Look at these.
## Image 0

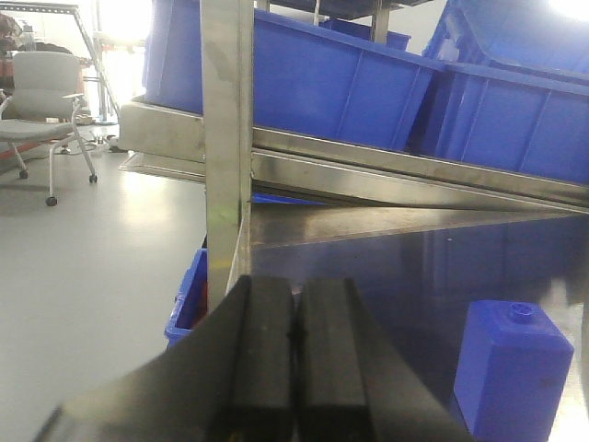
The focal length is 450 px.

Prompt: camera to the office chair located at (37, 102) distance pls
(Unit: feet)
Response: Roughly 9.3 feet.

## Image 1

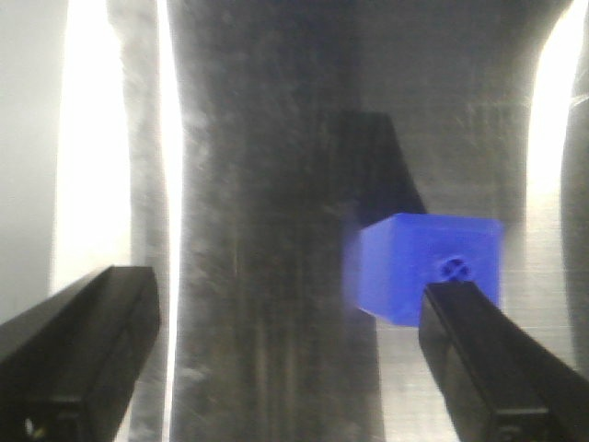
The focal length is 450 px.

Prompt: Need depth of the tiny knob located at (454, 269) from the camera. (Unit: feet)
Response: Roughly 0.6 feet.

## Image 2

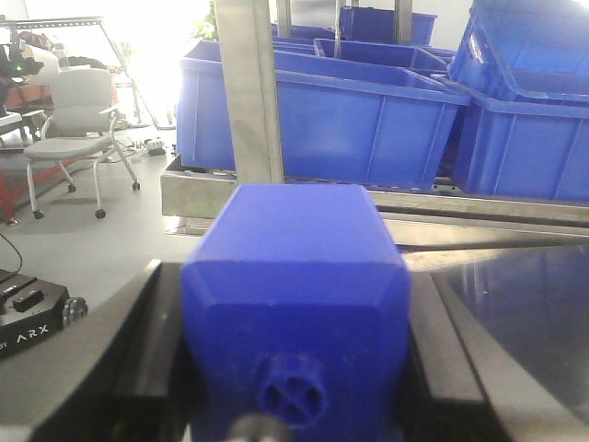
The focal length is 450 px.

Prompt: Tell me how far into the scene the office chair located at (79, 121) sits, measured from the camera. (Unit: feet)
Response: Roughly 9.6 feet.

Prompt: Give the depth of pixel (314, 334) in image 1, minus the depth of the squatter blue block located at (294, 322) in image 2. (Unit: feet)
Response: 0.6 feet.

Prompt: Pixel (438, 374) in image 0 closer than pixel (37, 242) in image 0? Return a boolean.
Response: True

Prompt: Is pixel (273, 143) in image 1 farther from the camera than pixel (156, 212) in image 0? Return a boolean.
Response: False

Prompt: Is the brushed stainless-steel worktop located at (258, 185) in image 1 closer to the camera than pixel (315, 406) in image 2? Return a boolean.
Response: False

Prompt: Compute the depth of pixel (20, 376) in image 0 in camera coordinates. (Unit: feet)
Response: Roughly 4.4 feet.

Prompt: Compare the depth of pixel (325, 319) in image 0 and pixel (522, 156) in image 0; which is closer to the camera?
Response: Pixel (325, 319) in image 0.

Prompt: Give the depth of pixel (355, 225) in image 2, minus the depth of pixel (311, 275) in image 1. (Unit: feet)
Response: -0.5 feet.

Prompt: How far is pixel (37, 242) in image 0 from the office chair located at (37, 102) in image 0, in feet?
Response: Roughly 3.6 feet.

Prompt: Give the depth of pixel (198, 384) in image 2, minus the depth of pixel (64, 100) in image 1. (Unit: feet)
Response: -0.6 feet.

